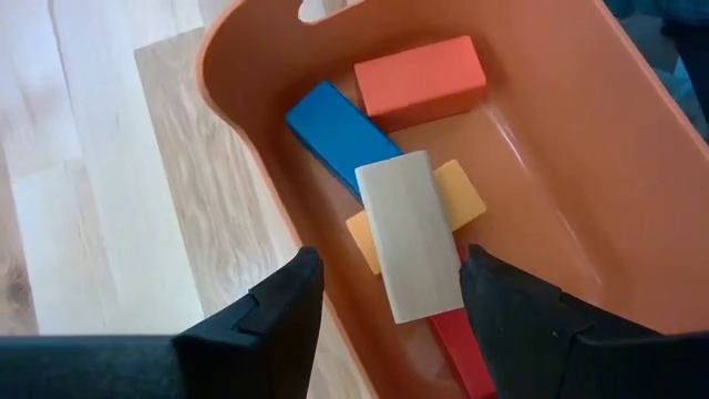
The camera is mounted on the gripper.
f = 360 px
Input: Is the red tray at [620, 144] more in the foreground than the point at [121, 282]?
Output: Yes.
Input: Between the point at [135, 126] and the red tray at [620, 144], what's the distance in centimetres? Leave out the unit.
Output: 24.7
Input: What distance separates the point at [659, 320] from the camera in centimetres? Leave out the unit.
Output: 14.9
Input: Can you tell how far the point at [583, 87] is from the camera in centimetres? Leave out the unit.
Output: 14.6
